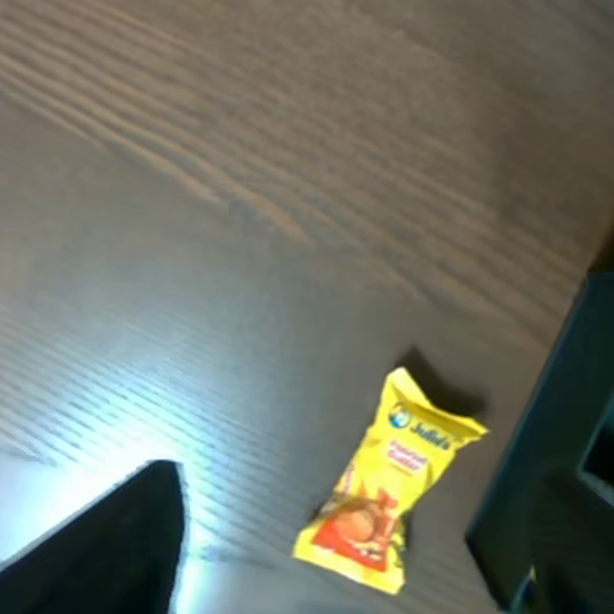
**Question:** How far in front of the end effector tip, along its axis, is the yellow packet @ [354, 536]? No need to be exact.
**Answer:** Estimated 17 centimetres.

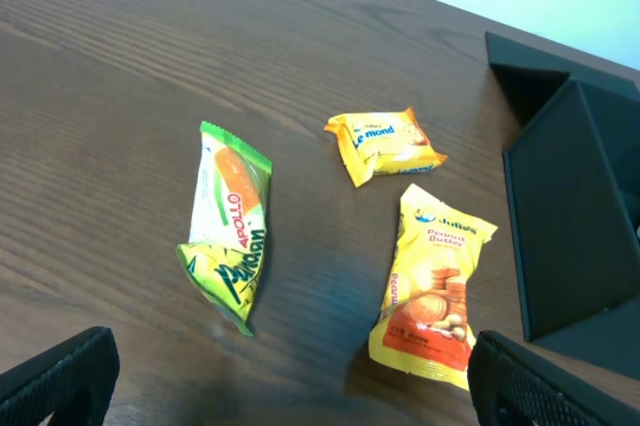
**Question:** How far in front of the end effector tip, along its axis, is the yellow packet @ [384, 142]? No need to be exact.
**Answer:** Estimated 21 centimetres.

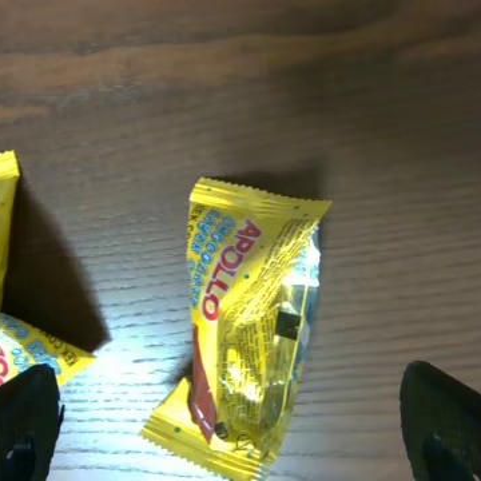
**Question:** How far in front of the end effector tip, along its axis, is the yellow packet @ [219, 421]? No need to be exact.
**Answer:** Estimated 4 centimetres.

